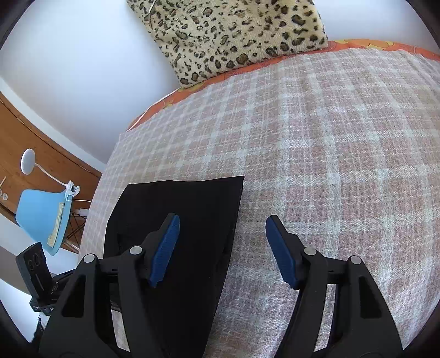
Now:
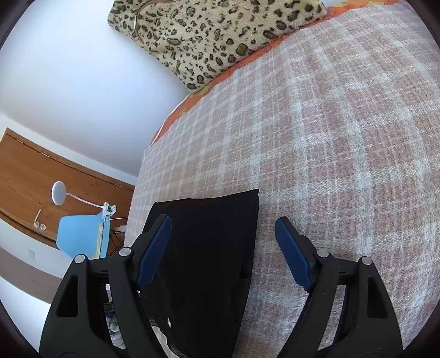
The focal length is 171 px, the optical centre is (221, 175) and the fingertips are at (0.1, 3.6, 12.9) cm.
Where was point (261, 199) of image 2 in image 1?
[244, 186]
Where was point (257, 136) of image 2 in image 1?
[245, 134]
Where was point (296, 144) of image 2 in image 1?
[280, 145]
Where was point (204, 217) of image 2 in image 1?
[187, 198]
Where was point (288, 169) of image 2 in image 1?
[271, 164]
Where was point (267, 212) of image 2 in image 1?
[249, 197]
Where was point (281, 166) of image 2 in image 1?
[265, 161]
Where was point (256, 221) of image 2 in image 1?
[239, 205]
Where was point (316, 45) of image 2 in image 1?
[310, 71]
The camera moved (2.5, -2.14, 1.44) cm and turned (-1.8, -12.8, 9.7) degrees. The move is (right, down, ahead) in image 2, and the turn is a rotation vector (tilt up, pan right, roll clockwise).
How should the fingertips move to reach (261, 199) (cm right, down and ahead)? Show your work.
Match in image 1: (244, 186)
Lens distortion: small
Without the rotation = (244, 186) rotated by (1.8, 12.8, -9.7) degrees = (286, 173)
Disparity in y = 173 − 199 = -26 px
Pixels from centre = 173 − 175 = -2 px
Depth = (focal length × move down − pixels from centre × move ahead) ÷ disparity = (171 × (-2.14) − (-2) × 1.44) ÷ (-26) = (-365.94 − (-2.88)) ÷ (-26) = -363.06 ÷ (-26) = 14.0 cm
Right of the camera = (x − centre x) × depth ÷ focal length = (261 − 221) × 14.0 ÷ 171 = 3.3 cm
Down from the camera = (y − centre y) × depth ÷ focal length = (199 − 175) × 14.0 ÷ 171 = 2.0 cm
From the fingertips = (right, down, depth) − fingertips = (3.3, 2.0, 14.0) − (0.1, 3.6, 12.9) = (3.2, -1.6, 1.1) cm
Between the fingers? maybe
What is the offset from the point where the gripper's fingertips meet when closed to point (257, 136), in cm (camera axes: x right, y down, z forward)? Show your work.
Match in image 1: (245, 134)
Lens distortion: small
Without the rotation = (245, 134) rotated by (1.8, 12.8, -9.7) degrees = (278, 119)
Disparity in x = 278 − 257 = 21 px
Pixels from centre = 278 − 221 = 57 px
Depth = (focal length × move right − pixels from centre × move ahead) ÷ disparity = (171 × 2.5 − 57 × 1.44) ÷ 21 = (427.5 − 82.08) ÷ 21 = 345.42 ÷ 21 = 16.4 cm
Right of the camera ≈ 3.6 cm
Down from the camera ≈ -3.9 cm
From the fingertips = (right, down, depth) − fingertips = (3.6, -3.9, 16.4) − (0.1, 3.6, 12.9) = (3.5, -7.5, 3.5) cm
Between the fingers? no
